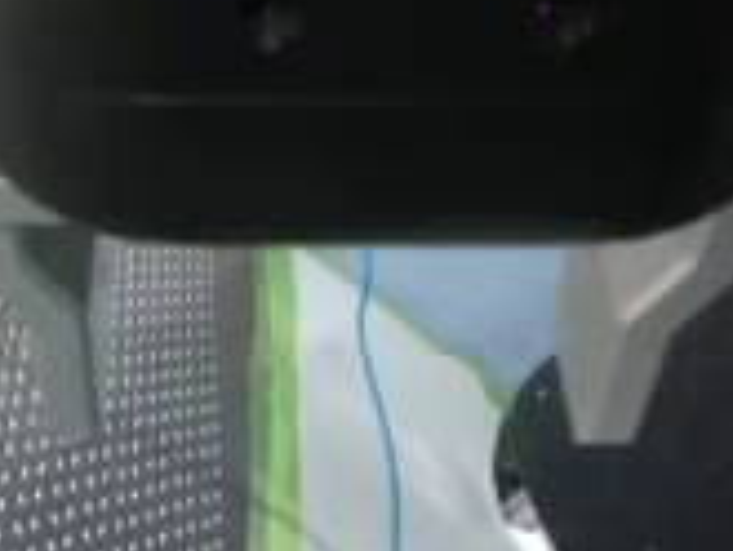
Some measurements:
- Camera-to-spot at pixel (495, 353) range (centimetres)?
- 134.1 centimetres.
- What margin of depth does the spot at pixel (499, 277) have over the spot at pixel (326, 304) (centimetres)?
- 30.1 centimetres.
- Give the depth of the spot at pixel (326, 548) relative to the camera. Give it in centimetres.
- 83.0 centimetres.
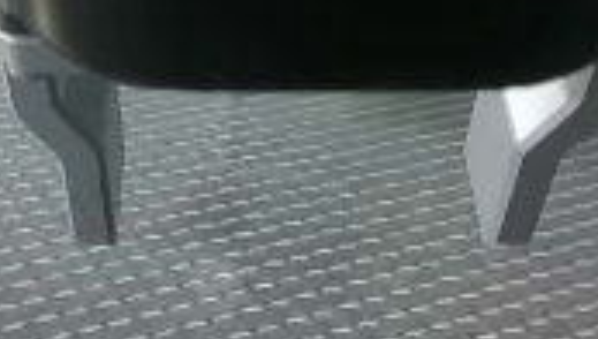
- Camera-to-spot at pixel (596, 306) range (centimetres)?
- 49.3 centimetres.
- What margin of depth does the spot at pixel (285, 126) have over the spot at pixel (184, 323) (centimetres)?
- 18.7 centimetres.
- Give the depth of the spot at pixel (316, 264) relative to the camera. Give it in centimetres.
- 49.8 centimetres.
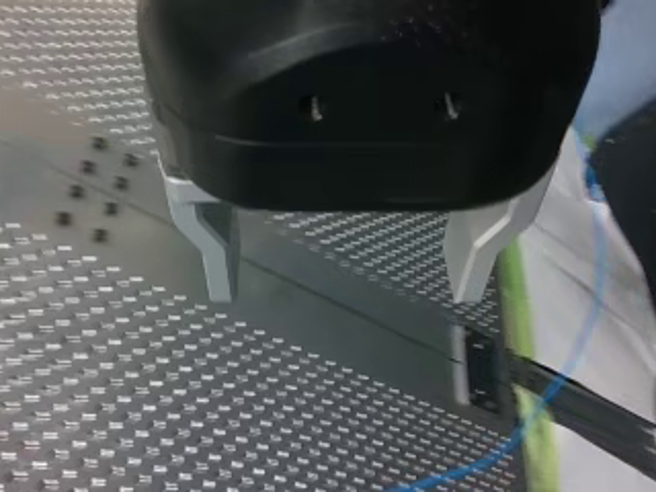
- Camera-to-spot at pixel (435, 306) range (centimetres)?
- 72.5 centimetres.
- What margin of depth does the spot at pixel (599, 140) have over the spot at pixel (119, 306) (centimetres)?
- 79.2 centimetres.
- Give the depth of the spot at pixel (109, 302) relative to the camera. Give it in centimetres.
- 47.5 centimetres.
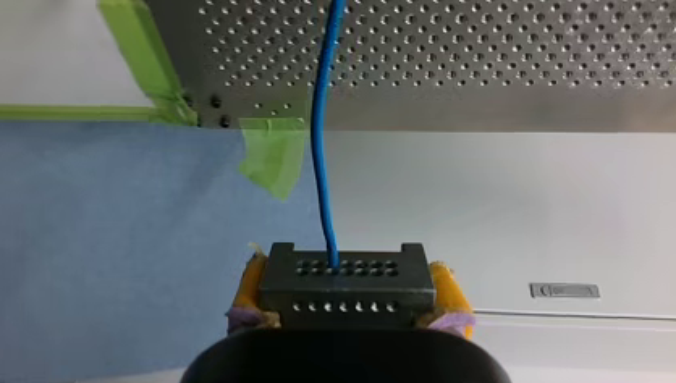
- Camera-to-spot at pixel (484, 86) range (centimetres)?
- 45.4 centimetres.
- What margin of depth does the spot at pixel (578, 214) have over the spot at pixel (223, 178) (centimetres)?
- 21.7 centimetres.
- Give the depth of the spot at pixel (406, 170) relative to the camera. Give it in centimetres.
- 87.6 centimetres.
